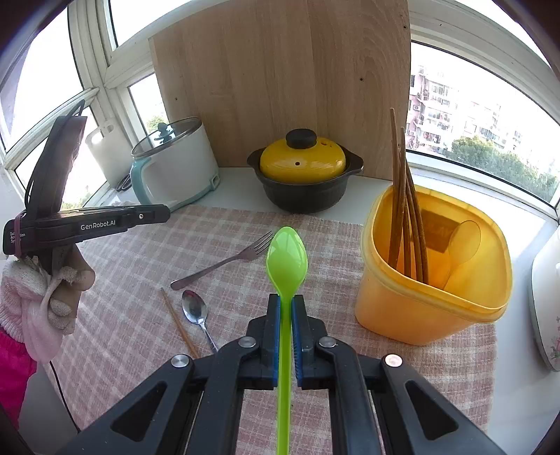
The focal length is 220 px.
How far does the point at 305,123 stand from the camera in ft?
1.24

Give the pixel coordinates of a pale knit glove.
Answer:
(39, 308)

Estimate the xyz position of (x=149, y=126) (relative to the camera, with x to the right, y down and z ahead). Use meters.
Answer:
(-0.479, -0.422, 0.587)

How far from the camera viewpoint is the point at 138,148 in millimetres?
354

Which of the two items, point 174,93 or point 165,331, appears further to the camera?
point 174,93

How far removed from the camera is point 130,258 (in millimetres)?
357

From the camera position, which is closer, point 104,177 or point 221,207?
point 221,207

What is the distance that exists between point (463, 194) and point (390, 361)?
0.52m

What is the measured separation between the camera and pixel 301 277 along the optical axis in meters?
0.12

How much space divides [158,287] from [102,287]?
163 mm

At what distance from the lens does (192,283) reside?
30.7cm

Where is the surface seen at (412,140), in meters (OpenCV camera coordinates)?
(0.320, -0.253, 0.413)

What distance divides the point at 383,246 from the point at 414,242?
3.6 centimetres

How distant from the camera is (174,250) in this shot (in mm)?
354

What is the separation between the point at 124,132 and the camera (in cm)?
53.5

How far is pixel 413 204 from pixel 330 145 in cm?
20.7

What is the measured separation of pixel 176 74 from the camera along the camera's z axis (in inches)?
13.24

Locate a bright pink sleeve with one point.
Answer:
(14, 368)

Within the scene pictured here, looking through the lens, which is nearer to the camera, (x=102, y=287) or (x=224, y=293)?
(x=224, y=293)
